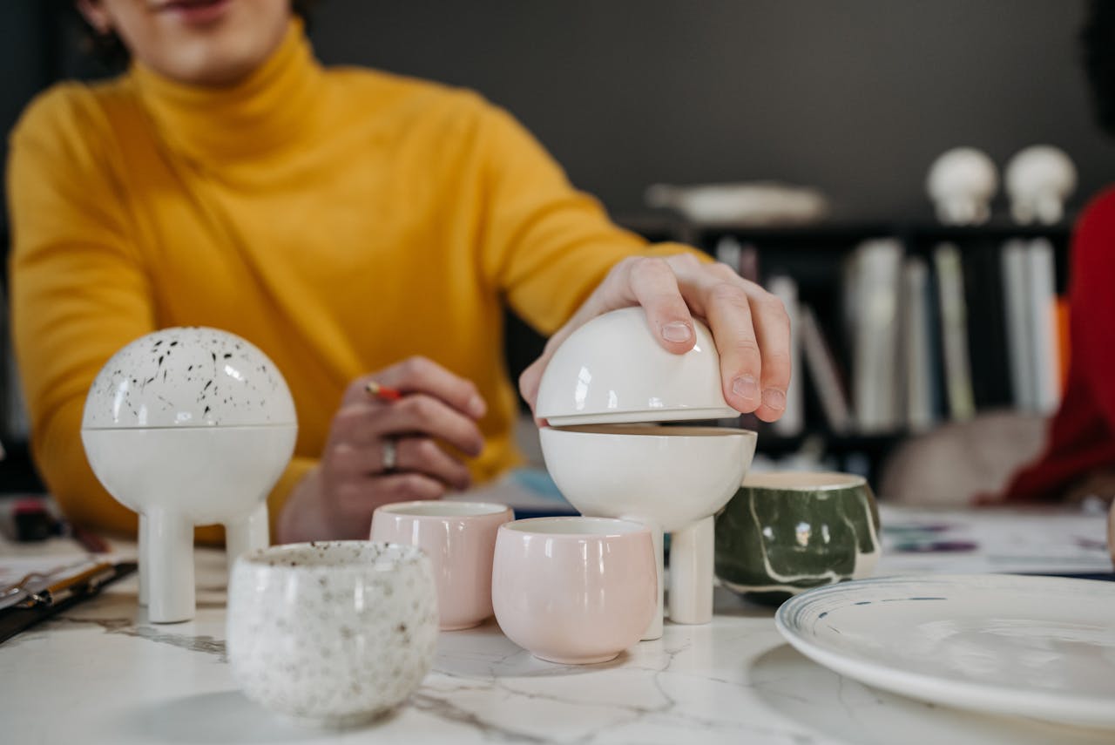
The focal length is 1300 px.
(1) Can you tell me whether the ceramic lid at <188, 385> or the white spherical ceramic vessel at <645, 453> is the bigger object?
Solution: The white spherical ceramic vessel
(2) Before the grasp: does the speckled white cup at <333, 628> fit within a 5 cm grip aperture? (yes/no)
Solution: No
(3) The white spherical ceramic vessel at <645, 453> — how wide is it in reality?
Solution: 8.6 cm
